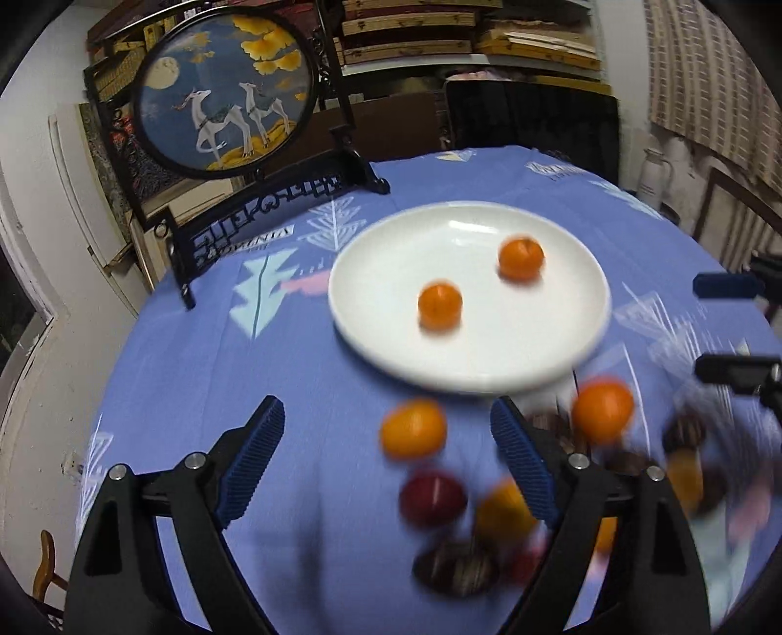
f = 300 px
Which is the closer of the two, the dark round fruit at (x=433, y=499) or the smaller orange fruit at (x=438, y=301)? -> dark round fruit
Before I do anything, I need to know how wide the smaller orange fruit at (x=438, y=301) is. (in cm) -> 3.4
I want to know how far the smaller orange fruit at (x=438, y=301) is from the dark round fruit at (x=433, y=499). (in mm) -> 143
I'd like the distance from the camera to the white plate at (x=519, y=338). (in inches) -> 8.7
